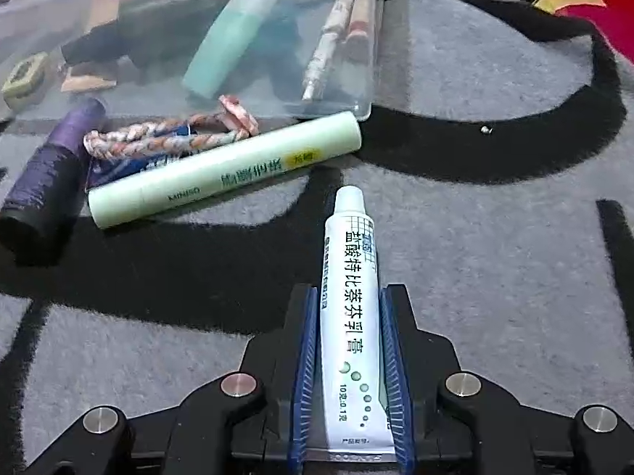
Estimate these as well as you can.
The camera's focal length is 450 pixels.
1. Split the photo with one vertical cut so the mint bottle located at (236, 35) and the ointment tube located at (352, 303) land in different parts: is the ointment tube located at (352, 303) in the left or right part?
right
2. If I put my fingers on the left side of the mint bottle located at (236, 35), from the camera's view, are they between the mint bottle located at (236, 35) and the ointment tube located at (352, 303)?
no
